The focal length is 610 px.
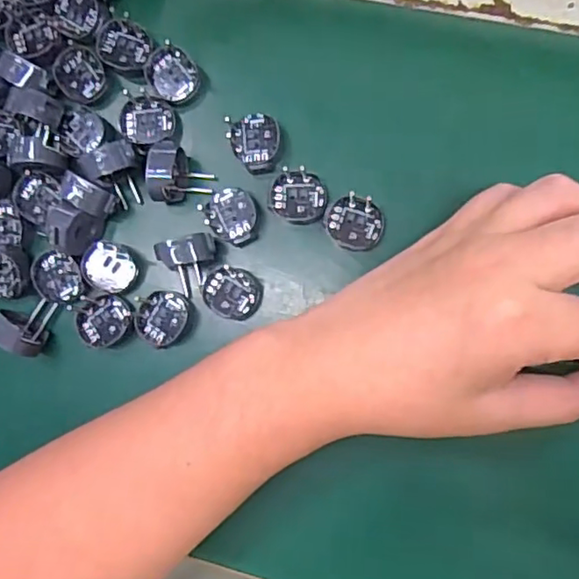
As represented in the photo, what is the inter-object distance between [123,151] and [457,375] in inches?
7.63

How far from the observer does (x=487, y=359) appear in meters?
0.221

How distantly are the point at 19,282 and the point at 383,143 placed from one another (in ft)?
0.658

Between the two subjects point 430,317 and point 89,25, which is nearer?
point 430,317

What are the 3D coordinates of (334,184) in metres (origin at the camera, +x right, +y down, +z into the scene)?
(0.023, -0.053, 0.311)

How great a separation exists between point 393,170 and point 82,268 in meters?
0.167

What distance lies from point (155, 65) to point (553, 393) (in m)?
0.247

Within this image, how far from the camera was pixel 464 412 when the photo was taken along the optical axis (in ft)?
0.791

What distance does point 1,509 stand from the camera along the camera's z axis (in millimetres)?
270

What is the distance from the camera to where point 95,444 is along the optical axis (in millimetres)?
270

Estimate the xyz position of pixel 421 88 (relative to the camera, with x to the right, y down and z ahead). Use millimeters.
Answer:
(66, -100, 305)

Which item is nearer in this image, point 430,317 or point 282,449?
point 430,317

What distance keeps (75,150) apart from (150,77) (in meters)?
0.054

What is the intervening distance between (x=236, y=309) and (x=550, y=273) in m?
0.147

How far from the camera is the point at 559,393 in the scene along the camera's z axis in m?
0.252

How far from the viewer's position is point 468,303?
0.732 feet

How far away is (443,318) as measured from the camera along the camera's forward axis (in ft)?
0.747

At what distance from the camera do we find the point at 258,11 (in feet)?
1.037

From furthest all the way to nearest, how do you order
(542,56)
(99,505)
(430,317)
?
(542,56) > (99,505) > (430,317)

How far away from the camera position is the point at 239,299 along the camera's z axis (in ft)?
1.000

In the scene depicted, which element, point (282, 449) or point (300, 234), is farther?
point (300, 234)

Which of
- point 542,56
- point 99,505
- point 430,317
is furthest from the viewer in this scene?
point 542,56

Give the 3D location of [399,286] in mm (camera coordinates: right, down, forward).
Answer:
(45, -1, 251)
